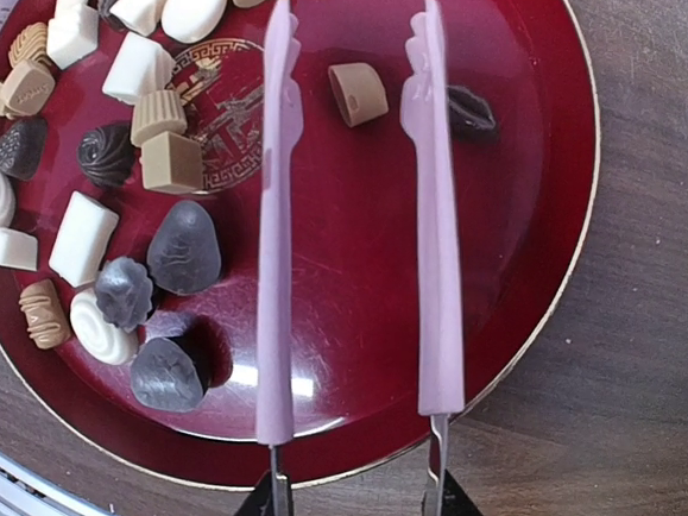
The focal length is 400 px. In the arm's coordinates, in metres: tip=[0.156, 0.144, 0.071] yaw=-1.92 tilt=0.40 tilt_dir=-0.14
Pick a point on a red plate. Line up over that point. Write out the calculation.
Red plate: pixel (515, 43)
Where the gripper would land: (369, 407)
Offset right in the picture ≈ 0.064 m
Offset up in the picture ≈ 0.148 m
Picture right, in the arm's axes = (cos(yaw), sin(yaw)) = (cos(-1.92), sin(-1.92)) = (-0.342, -0.940)
Picture up, in the arm's axes = (-sin(yaw), cos(yaw)) = (0.940, -0.342)
Move = offset right · picture right + offset up · picture up = 0.064 · (-0.342, -0.940) + 0.148 · (0.940, -0.342) = (0.117, -0.111) m
Target = tip + move = (0.156, 0.144) + (0.117, -0.111) = (0.273, 0.033) m
Length of the move = √(0.117² + (-0.111)²) = 0.161 m
Lined up to begin with (within 0.02 m)? 0.161 ≥ 0.02, so no
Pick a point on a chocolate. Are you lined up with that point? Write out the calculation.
Chocolate: pixel (105, 150)
Where the gripper would land: (369, 407)
Offset right in the picture ≈ -0.106 m
Offset up in the picture ≈ 0.105 m
Picture right, in the arm's axes = (cos(yaw), sin(yaw)) = (cos(-1.92), sin(-1.92)) = (-0.342, -0.940)
Picture up, in the arm's axes = (-sin(yaw), cos(yaw)) = (0.940, -0.342)
Move = offset right · picture right + offset up · picture up = -0.106 · (-0.342, -0.940) + 0.105 · (0.940, -0.342) = (0.135, 0.064) m
Target = tip + move = (0.156, 0.144) + (0.135, 0.064) = (0.291, 0.208) m
Length of the move = √(0.135² + 0.064²) = 0.149 m
Lined up (within 0.02 m)? 0.149 ≥ 0.02, so no
